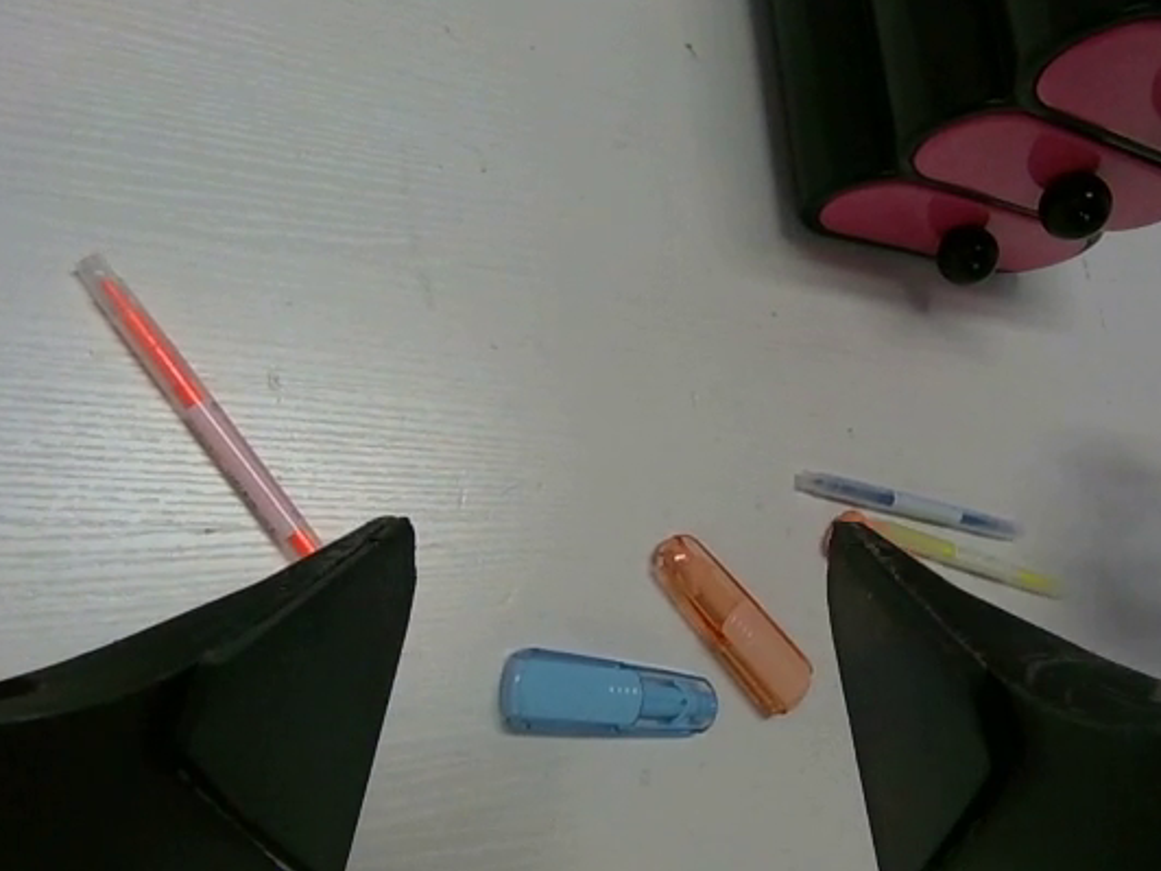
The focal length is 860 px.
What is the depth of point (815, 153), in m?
0.397
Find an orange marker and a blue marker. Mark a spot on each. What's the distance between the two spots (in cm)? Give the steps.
Orange marker: pixel (142, 335), depth ~ 25.7 cm
Blue marker: pixel (559, 695), depth ~ 29.1 cm
Offset across the image ~ 17.0 cm
Depth offset = 29.1 - 25.7 = 3.4 cm
Distance = sqrt(offset across the image**2 + depth offset**2) = sqrt(17.0**2 + 3.4**2) = 17.3 cm
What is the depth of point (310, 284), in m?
0.291
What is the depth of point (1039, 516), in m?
0.476
